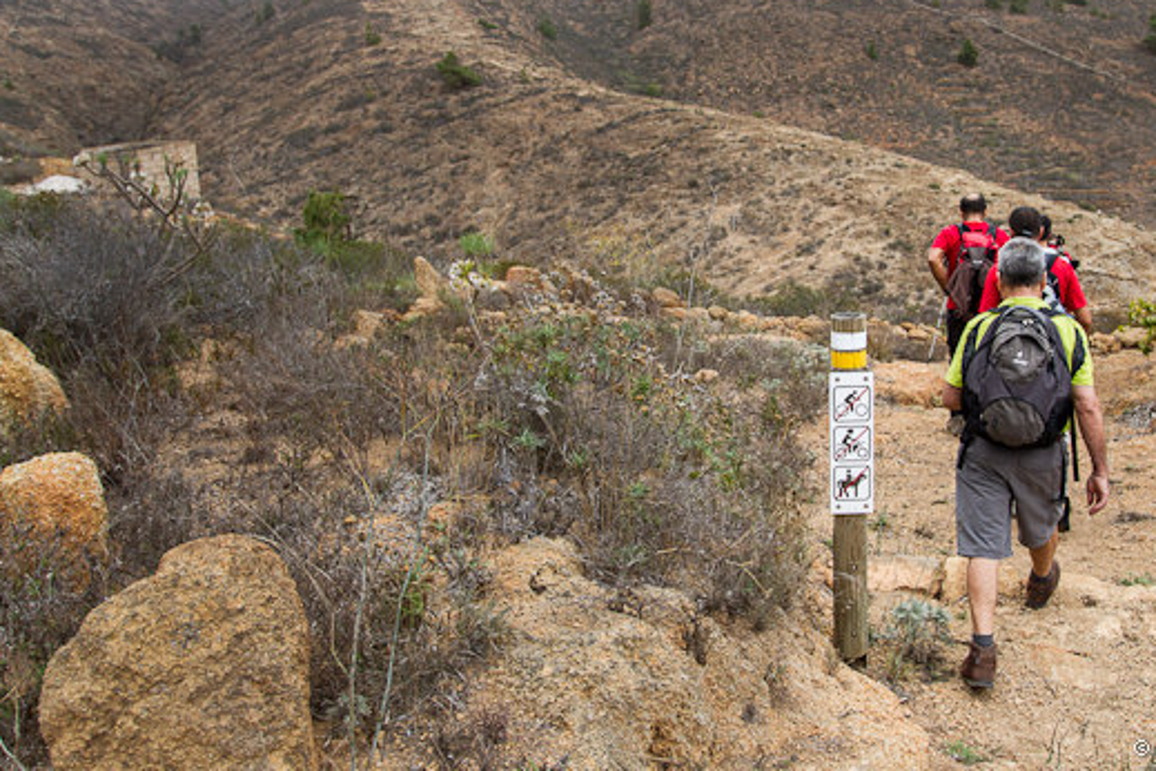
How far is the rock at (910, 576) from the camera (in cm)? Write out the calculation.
Endpoints: (867, 572), (943, 577)
Actual size: about 35.2 cm
Size in pixels = sqrt((943 - 867)^2 + (577 - 572)^2) = 76 px
Focal length: about 860 px
Depth = focal length * actual size / size in pixels = 860 * 35.2 / 76 = 398.3 cm
